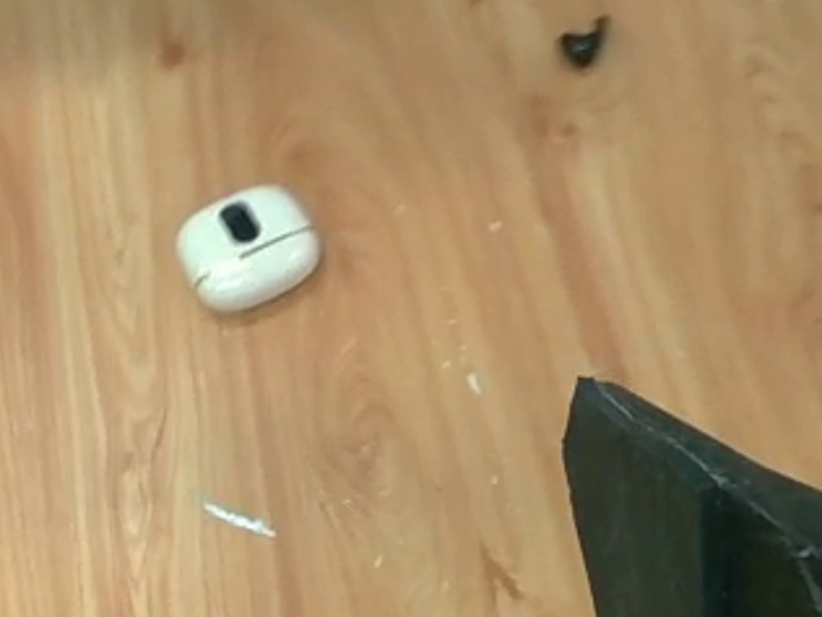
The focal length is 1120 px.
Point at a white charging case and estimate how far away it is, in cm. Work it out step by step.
Location: (245, 240)
Edge pixels: (188, 278), (309, 218)
Size in pixels = sqrt((309 - 188)**2 + (278 - 218)**2) = 135 px
Physical size ~ 5.3 cm
Distance from the camera = focal length * physical size / size in pixels = 1120 * 5.3 / 135 = 44.0 cm
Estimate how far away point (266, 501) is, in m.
0.420
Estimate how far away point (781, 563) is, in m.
0.084
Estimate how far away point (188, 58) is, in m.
0.502
